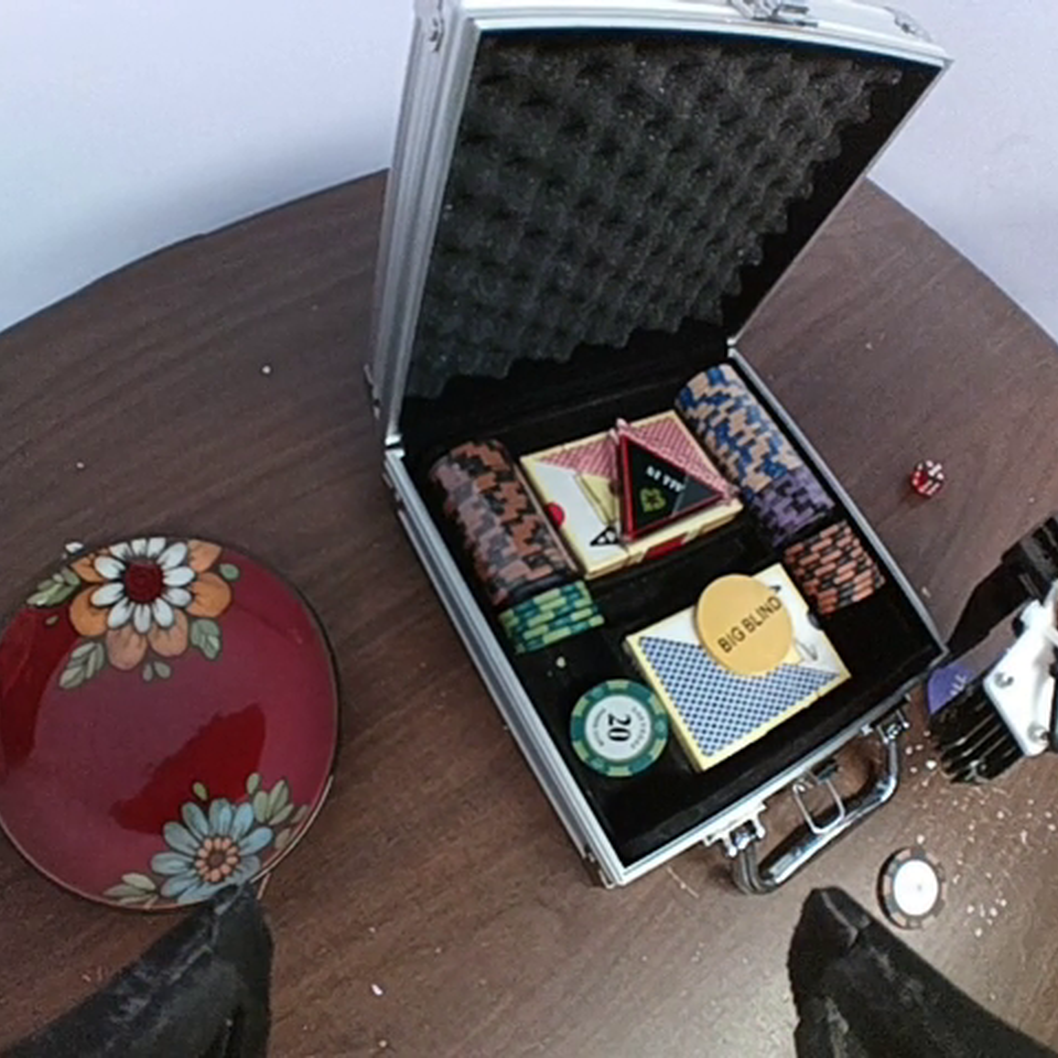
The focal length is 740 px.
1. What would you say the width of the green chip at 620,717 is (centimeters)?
roughly 3.9 cm
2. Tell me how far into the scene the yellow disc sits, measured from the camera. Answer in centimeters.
Maybe 31.4 cm.
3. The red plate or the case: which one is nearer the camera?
Closer: the case
